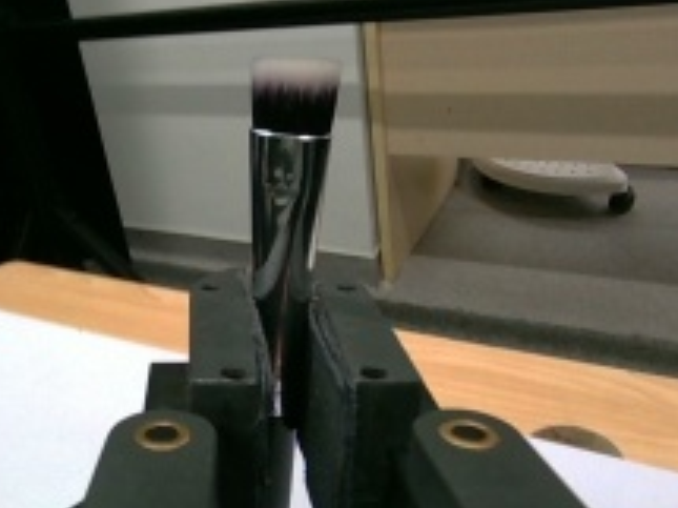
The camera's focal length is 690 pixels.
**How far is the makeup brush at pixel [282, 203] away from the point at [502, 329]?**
1.462 metres

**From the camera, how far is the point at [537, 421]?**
0.420 metres

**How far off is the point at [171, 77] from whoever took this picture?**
1.609 metres

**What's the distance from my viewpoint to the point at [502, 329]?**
1.503 metres

